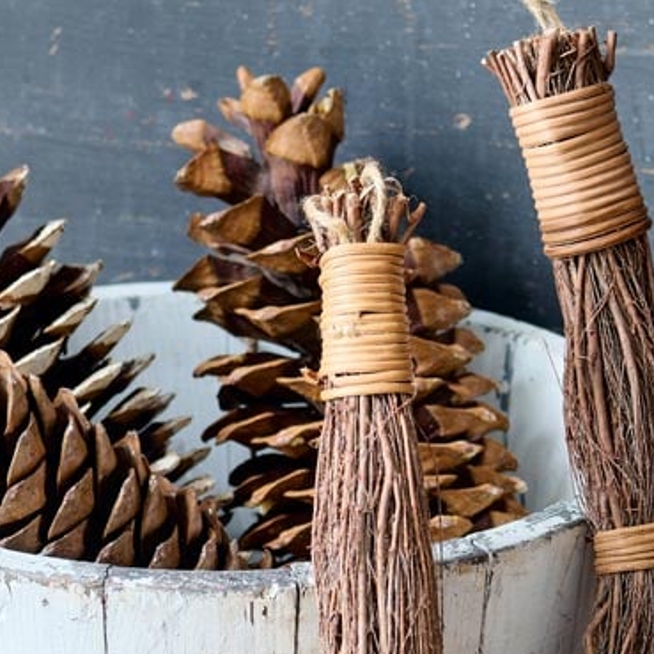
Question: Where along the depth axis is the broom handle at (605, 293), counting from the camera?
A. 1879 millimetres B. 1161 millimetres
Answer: B.

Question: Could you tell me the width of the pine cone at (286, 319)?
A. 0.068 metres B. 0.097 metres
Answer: B.

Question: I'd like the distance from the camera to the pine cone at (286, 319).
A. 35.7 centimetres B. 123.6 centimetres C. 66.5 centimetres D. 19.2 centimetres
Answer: B.

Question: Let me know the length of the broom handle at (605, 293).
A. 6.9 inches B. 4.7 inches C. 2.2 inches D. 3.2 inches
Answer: A.

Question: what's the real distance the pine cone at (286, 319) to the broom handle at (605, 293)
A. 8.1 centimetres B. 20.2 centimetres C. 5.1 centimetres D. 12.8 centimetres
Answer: D.

